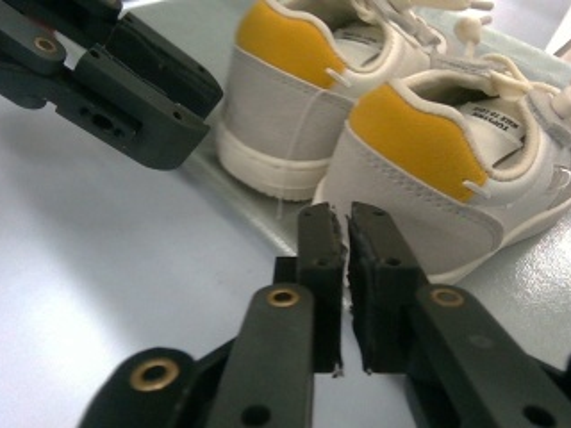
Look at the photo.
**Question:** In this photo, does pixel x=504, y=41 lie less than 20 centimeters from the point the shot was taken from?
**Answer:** nope

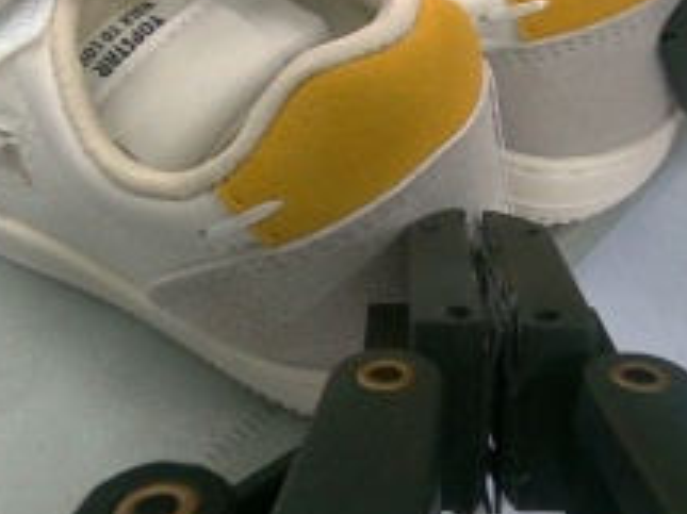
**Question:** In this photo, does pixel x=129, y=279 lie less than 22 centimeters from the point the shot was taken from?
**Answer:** yep

